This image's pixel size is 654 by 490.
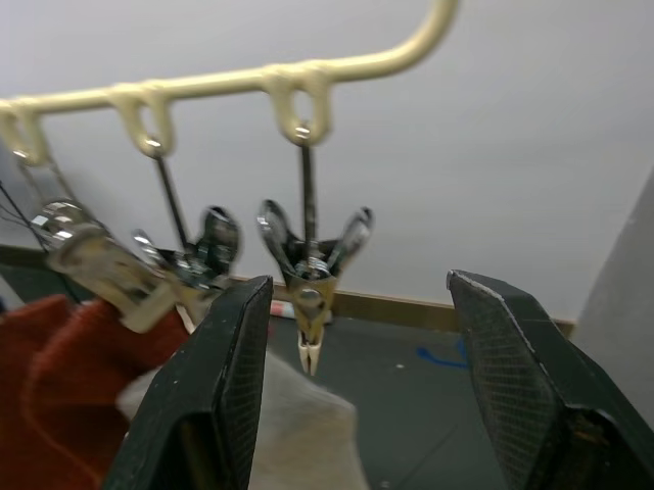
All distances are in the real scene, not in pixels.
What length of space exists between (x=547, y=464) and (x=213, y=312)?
0.213ft

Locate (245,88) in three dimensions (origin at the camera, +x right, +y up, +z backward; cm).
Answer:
(-3.0, 5.5, -14.5)

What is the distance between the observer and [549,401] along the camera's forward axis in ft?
0.20

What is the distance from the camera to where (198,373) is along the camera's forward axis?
0.07 meters

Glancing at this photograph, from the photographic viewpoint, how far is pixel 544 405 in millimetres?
63

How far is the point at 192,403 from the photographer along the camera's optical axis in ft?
0.20

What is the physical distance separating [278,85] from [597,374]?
123 mm

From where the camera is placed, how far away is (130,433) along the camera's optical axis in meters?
0.06

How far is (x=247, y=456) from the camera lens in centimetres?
7.6

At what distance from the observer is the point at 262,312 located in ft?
0.30

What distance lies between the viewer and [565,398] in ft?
0.20

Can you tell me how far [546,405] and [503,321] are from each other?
18mm

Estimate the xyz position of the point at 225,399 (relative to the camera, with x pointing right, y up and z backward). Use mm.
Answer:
(-16, -26, -64)

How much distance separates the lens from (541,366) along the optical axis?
6.4 cm

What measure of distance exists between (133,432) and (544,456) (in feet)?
0.21

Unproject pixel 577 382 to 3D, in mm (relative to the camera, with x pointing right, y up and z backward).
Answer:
(39, -22, -62)

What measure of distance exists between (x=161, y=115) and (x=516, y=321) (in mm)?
154
